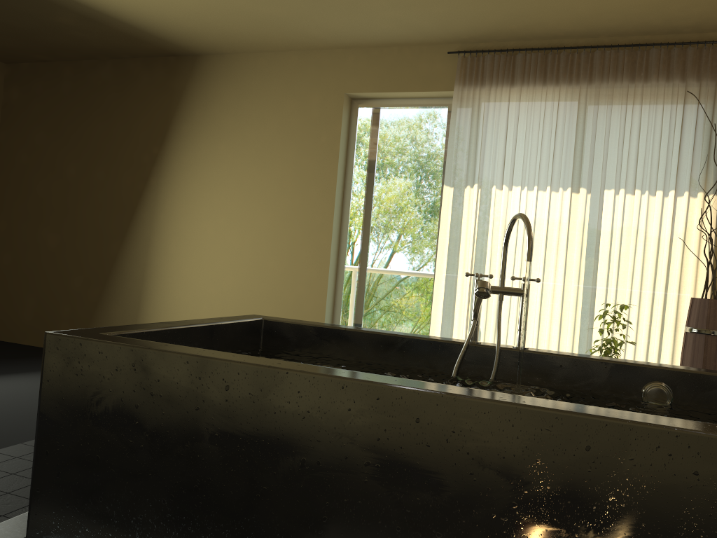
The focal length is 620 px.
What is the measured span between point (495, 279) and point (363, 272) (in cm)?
106

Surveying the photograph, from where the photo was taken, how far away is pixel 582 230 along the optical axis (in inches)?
162

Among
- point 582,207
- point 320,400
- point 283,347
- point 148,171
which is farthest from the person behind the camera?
point 148,171

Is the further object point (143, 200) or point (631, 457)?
point (143, 200)

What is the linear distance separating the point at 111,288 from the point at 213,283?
1041 mm

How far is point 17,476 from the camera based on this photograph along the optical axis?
2.57 m

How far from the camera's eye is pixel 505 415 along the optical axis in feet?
3.88

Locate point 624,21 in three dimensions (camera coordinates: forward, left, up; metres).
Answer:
(3.89, -1.66, 1.49)

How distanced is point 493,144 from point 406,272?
1143 mm

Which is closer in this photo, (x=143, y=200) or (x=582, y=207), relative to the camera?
(x=582, y=207)

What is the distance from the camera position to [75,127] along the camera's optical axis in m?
5.69

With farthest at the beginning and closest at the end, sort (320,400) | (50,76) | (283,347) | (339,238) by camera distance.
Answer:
1. (50,76)
2. (339,238)
3. (283,347)
4. (320,400)

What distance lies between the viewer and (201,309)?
5.15 metres

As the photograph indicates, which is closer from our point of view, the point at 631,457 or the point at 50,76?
the point at 631,457

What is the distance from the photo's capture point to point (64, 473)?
1.54 meters

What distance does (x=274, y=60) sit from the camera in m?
5.01

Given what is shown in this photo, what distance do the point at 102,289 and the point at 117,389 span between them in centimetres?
436

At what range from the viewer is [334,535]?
4.23ft

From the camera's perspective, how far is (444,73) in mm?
4525

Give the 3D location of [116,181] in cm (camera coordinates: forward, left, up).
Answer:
(551, 215, 69)

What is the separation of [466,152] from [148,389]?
11.1ft

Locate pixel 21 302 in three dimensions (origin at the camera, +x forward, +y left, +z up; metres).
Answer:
(5.83, 3.17, -0.41)

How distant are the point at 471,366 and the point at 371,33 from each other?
9.95 feet
